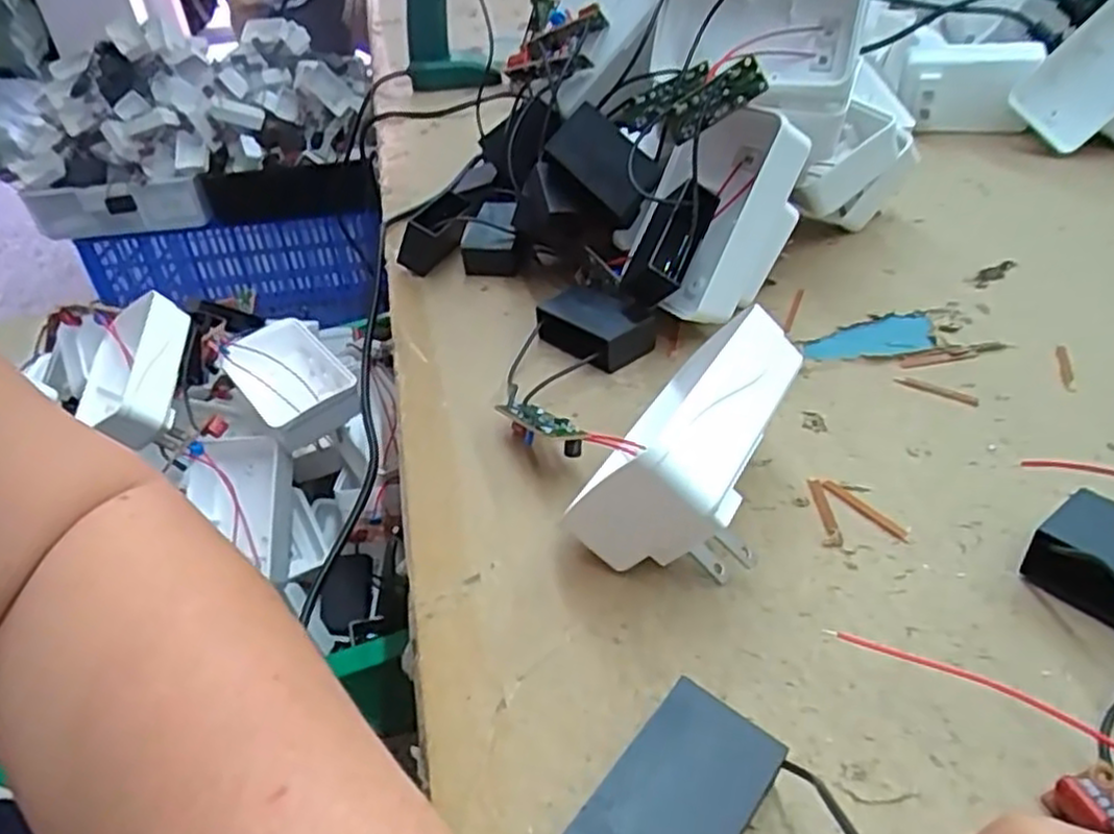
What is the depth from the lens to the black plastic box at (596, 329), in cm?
34.5
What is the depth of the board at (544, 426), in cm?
28.6
